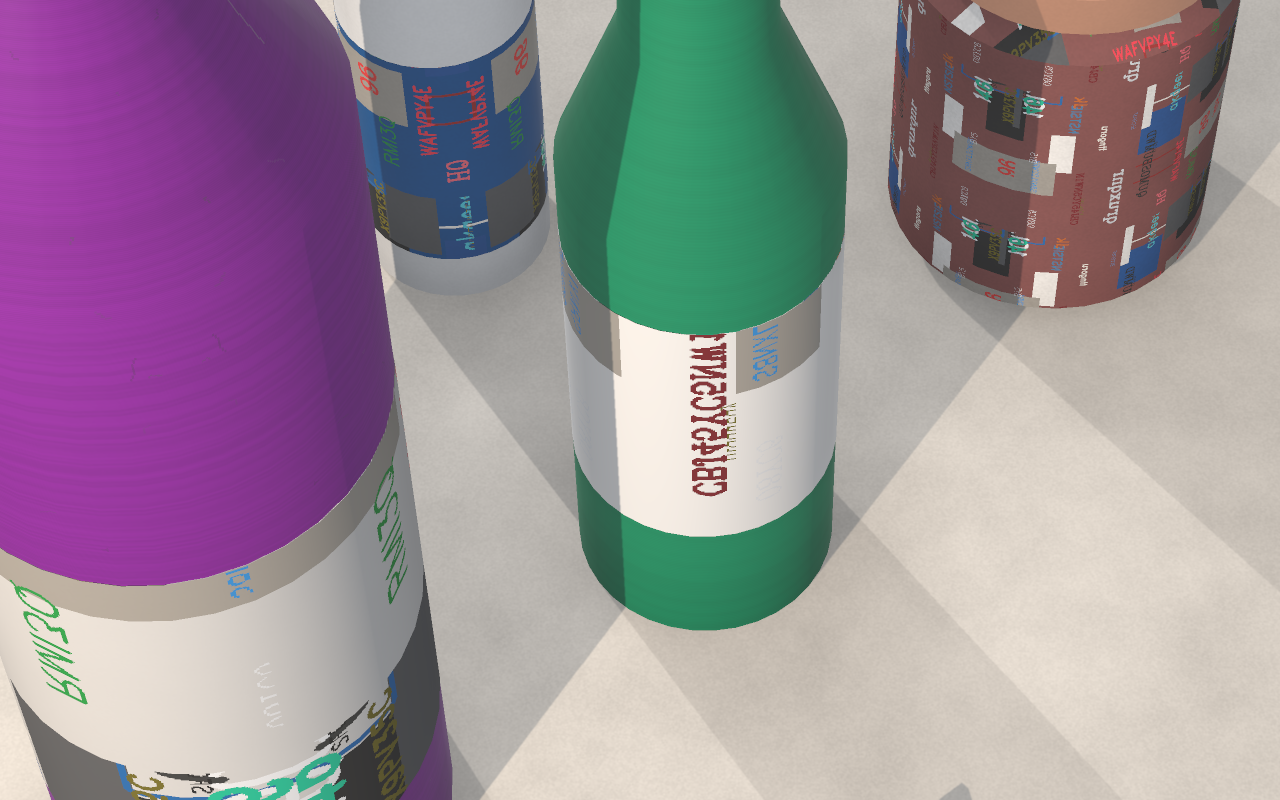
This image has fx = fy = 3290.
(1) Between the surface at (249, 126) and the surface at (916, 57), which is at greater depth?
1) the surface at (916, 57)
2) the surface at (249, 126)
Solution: 1
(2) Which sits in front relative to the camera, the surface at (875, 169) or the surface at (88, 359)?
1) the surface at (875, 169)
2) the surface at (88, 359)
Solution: 2
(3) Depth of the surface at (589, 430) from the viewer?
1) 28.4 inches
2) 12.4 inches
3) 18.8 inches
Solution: 1
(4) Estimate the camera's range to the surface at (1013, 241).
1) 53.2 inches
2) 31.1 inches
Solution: 2
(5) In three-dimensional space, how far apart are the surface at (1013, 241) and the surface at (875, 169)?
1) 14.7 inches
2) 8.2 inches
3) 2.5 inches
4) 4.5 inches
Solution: 3
